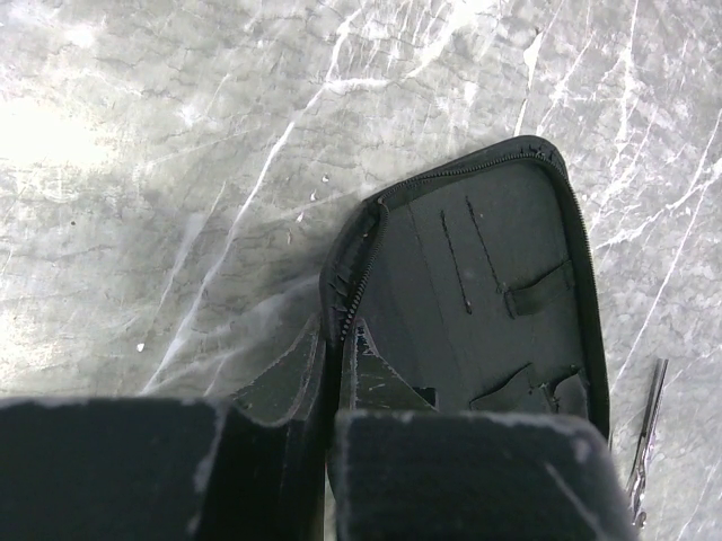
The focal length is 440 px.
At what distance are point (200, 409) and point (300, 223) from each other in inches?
5.82

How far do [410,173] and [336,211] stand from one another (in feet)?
0.135

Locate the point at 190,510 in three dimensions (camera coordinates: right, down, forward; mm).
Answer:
(-12, 17, 31)

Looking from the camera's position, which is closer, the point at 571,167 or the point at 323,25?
the point at 323,25

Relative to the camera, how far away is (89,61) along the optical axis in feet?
0.444

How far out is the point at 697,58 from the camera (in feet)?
1.018

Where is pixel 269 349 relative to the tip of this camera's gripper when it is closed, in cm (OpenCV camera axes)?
(-3.1, 1.3, 2.9)

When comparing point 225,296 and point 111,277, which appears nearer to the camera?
point 111,277

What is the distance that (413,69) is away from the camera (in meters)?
0.194

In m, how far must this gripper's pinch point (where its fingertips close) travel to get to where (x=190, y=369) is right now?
0.062

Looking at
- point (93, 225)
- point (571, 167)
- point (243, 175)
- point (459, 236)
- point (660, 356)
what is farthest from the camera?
point (660, 356)

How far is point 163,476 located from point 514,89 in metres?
0.243

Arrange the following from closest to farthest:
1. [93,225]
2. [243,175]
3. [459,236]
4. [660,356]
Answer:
[93,225] < [243,175] < [459,236] < [660,356]

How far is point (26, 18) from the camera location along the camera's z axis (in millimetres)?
127

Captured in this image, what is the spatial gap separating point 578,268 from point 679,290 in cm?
13.8

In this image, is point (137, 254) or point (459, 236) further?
point (459, 236)

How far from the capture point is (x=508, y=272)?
9.71 inches

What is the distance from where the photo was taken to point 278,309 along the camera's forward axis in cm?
17.8

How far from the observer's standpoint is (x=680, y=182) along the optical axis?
1.061ft

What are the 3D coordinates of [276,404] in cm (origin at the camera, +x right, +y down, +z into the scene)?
(-1.4, 2.2, 7.6)

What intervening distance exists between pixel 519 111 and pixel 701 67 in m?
0.193

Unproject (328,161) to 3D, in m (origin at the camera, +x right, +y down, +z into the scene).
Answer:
(-0.013, -0.046, 0.180)

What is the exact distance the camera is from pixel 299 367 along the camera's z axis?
0.316 feet

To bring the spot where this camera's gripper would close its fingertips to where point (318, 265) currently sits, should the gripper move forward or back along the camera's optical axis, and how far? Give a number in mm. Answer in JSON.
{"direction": "forward", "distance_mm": 35}

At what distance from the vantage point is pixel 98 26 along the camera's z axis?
0.444 feet

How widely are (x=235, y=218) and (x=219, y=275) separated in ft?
0.073

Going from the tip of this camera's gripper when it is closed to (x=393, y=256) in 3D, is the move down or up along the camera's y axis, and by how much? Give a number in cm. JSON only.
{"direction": "up", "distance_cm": 2.5}
